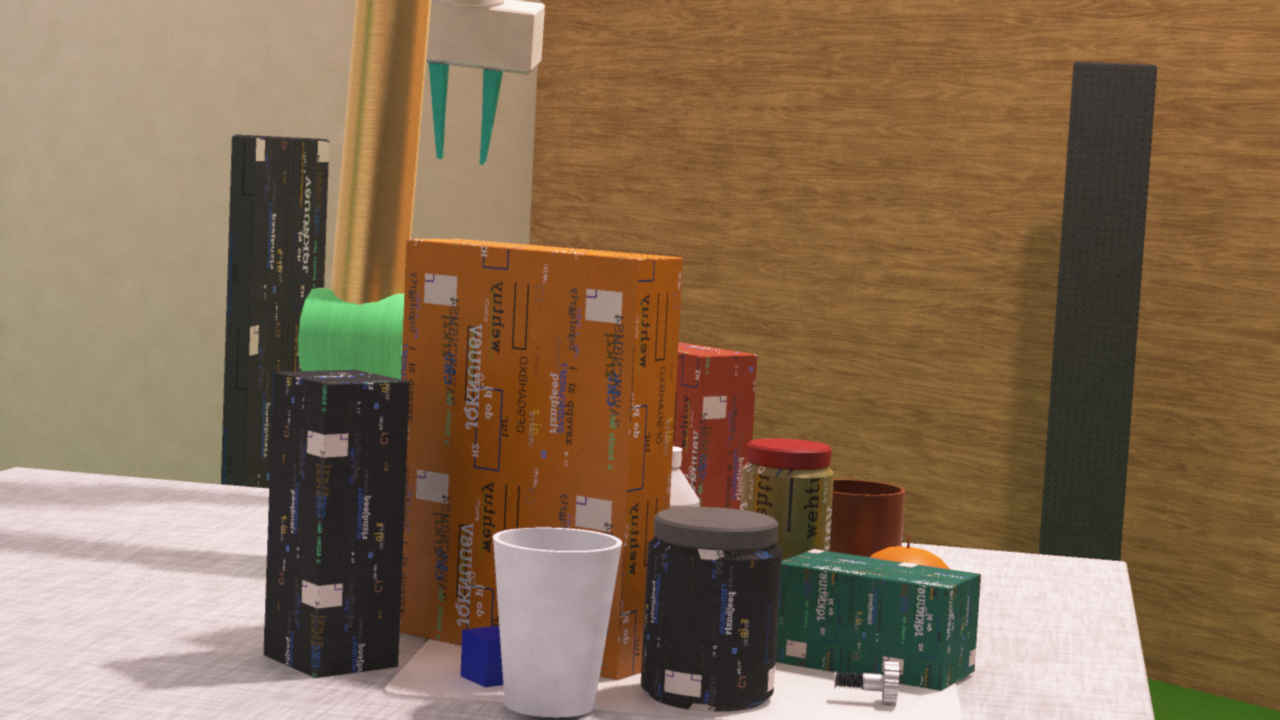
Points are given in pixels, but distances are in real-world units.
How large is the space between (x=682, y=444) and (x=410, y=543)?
0.946 ft

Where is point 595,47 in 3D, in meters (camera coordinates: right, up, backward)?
(-0.115, 0.807, -5.405)

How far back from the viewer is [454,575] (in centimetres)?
150.1

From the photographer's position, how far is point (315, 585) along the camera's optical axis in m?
1.40

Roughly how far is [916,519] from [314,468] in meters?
3.41

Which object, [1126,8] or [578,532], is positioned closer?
[578,532]

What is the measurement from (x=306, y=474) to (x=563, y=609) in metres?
0.21

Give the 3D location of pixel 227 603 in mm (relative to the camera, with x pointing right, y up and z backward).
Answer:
(-318, -188, -1611)

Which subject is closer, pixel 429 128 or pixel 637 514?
pixel 637 514

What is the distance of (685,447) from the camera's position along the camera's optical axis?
5.628 ft

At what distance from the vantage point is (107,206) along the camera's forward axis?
15.547ft

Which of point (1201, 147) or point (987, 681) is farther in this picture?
point (1201, 147)

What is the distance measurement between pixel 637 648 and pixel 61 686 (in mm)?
383

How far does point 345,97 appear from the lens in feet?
16.92

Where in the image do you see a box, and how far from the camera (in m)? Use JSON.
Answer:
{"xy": [533, 419], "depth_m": 1.454}

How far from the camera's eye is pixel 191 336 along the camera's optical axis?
4.93 metres

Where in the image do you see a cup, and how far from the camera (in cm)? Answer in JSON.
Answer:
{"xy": [553, 616], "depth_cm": 131.2}

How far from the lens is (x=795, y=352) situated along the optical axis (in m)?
4.93

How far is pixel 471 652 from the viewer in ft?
4.61
